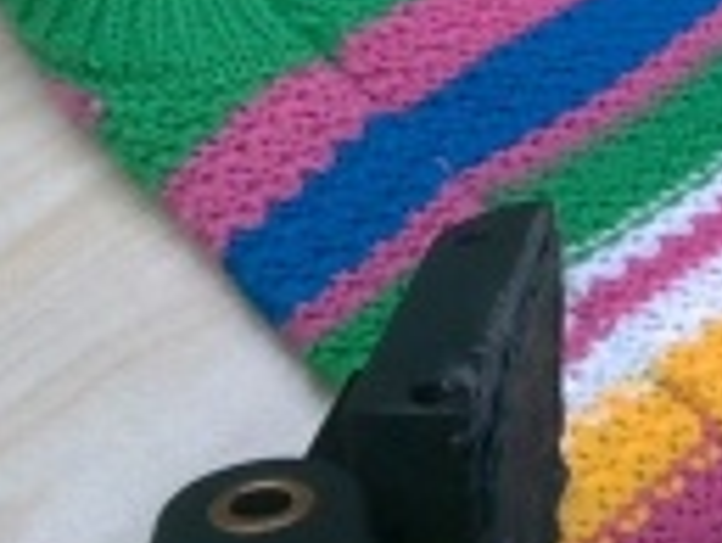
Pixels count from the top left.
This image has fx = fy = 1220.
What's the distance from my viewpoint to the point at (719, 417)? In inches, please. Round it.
I'd estimate 6 in.
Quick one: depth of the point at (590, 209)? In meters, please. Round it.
Its depth is about 0.17 m.
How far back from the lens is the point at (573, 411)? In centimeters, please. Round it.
I'd estimate 16 cm.
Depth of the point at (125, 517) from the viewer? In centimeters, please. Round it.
Roughly 16 cm from the viewpoint.
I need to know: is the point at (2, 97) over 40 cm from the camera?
No.
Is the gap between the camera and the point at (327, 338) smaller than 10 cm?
No.
